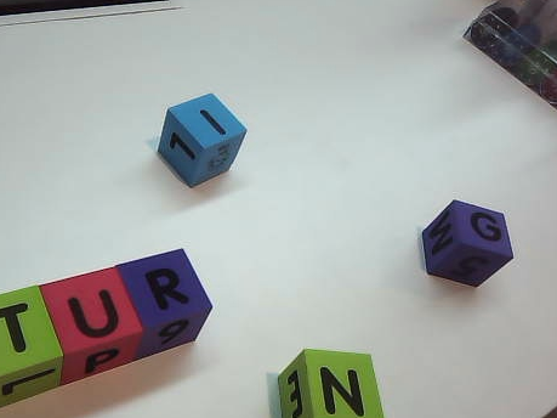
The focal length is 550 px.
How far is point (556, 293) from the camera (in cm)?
53.7
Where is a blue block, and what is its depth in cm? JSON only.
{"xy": [202, 137], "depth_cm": 45.7}
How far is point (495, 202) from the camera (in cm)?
59.1
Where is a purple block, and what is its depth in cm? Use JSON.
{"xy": [465, 241], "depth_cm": 47.0}
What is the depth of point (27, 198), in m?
0.440
